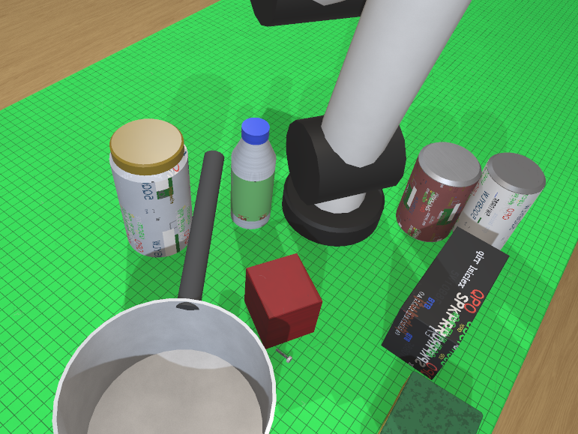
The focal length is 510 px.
How far does the camera sit from the surface at [297, 331]? Roughly is fine.
Answer:
I'd say 0.53 meters.
How far does the camera sit from the bottle at pixel [253, 175]? Roughly is fine.
Answer:
I'd say 0.56 meters.
How far does the camera sit from the box at pixel [444, 303]? Roughly is fine.
Answer:
I'd say 0.49 meters.
How far does the camera sit from the can at pixel [501, 198]? Roughly is fine.
Answer:
I'd say 0.56 meters.
How far does the camera sit from the surface at [442, 381]? Roughly is fine.
Answer:
I'd say 0.53 meters.
How far does the camera sit from the surface at [286, 385]? Roughly is fine.
Answer:
I'd say 0.51 meters.
How far away does the surface at [463, 352] sit from the point where this was shot? Roughly is fine.
Answer:
It's roughly 0.55 meters from the lens.
